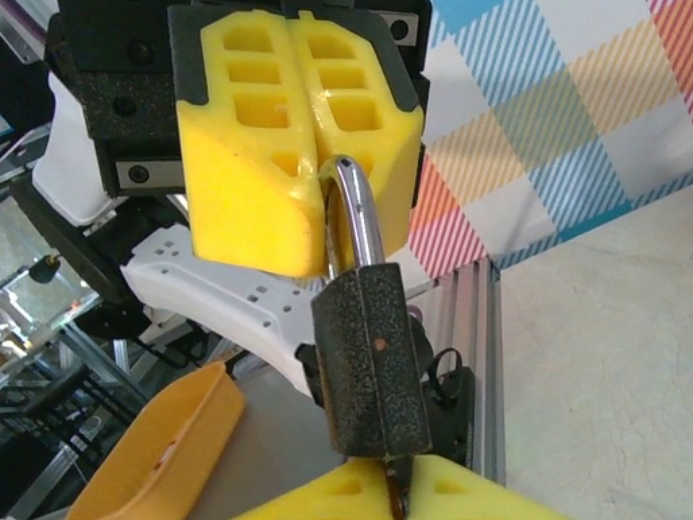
(1) Guess the length of the dark grey padlock at [364, 345]. Reply in plain English.
Solution: I'd say 5.0 centimeters.
(2) Between the orange bin at [136, 515] and the dark grey padlock at [364, 345], which is further from where the shot was taken? Reply in plain English.
Solution: The orange bin sits farther back.
(3) What distance is there between the orange bin at [136, 515] and the dark grey padlock at [364, 345]? Reply in plain English.
Solution: It's about 58.9 centimeters.
